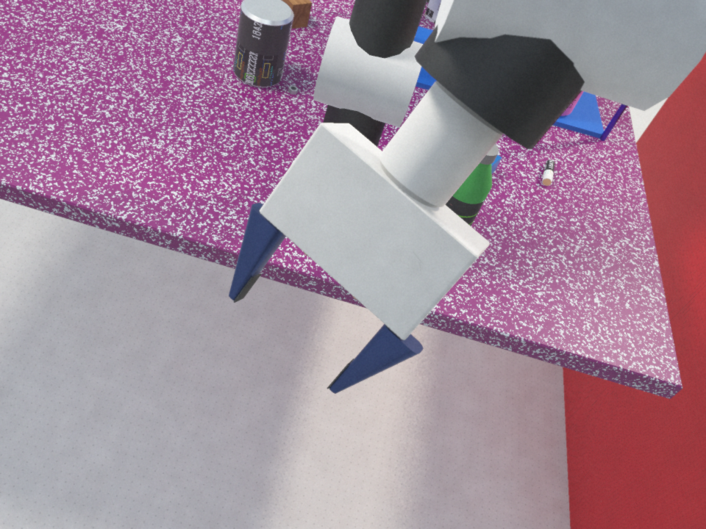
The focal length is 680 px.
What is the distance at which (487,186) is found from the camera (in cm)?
78.8

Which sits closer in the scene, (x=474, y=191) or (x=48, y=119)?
(x=474, y=191)

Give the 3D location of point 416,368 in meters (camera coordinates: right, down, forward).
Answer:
(0.160, 0.262, 1.703)

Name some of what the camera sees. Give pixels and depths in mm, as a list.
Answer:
- can [262,42]: 944 mm

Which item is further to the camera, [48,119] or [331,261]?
[48,119]

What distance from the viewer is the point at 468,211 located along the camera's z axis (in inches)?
31.74

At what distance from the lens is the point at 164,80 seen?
962 mm

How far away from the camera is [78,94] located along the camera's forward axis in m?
0.899

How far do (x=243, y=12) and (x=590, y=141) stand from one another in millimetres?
601

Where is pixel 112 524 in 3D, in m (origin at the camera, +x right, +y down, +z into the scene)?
(-0.460, 0.497, 1.293)

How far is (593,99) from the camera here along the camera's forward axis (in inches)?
47.47

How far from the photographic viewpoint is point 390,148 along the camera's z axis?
1.073 feet

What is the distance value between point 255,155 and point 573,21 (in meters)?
0.676

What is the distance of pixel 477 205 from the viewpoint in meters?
0.803

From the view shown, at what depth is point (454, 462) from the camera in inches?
61.28

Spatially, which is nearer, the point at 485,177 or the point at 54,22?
the point at 485,177

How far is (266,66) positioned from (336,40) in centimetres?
30.0

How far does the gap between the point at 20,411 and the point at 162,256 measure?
513 millimetres
